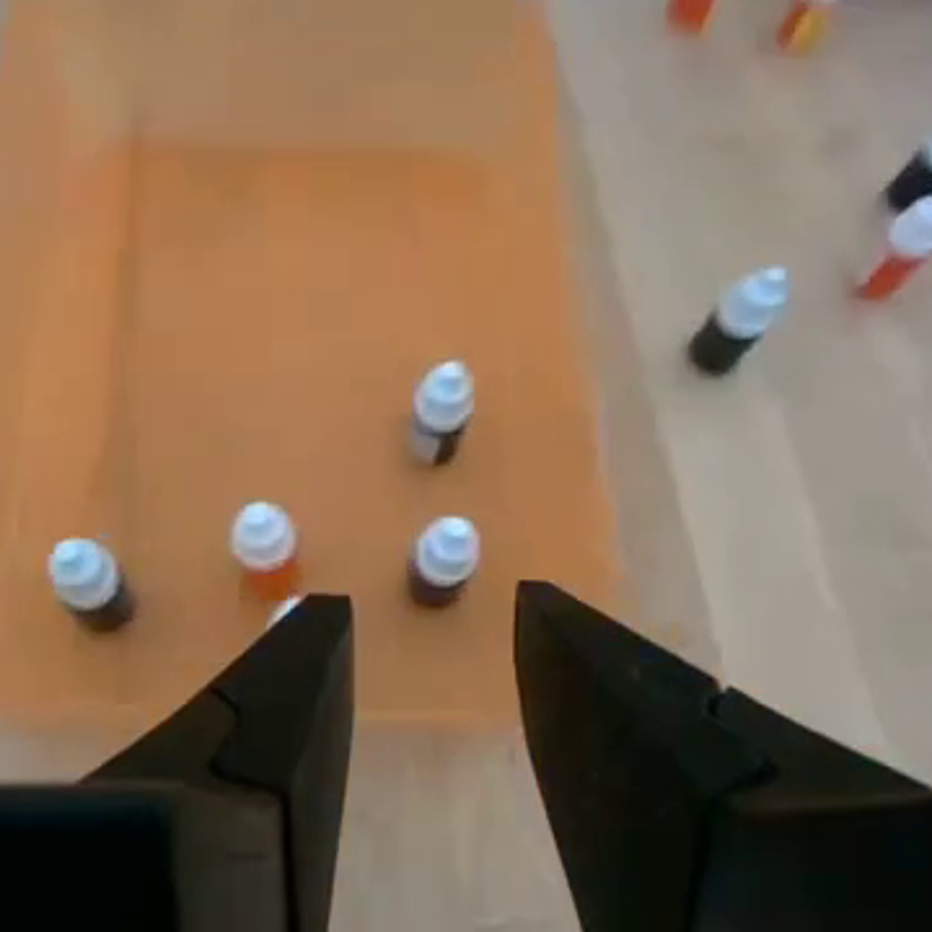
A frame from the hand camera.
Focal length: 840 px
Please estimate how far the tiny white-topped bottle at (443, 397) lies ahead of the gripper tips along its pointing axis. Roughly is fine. 16 centimeters
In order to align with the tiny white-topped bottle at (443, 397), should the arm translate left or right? Right
